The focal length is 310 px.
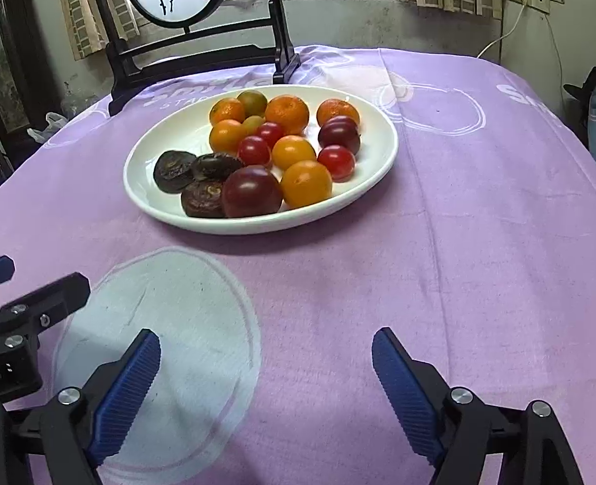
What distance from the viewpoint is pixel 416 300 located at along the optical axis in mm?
178

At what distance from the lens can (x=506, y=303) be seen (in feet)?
0.535

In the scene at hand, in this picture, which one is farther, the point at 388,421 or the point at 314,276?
the point at 314,276

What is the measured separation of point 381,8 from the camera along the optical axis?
81.2cm

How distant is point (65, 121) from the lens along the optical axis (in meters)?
0.942

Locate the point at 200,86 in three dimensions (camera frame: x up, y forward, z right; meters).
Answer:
(0.275, 0.482, -0.165)

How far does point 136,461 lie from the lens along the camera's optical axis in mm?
120

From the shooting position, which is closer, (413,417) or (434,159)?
(413,417)

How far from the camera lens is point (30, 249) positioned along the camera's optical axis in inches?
9.70

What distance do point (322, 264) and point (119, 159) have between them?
0.301m

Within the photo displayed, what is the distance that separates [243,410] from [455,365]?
0.380 ft

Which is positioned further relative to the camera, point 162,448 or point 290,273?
point 290,273

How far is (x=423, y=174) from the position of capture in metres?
0.256

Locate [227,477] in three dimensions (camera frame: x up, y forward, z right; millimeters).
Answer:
(-114, 117, -31)

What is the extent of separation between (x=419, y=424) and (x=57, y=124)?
1.413 metres

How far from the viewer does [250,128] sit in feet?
0.983

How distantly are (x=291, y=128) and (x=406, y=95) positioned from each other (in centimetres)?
18.5
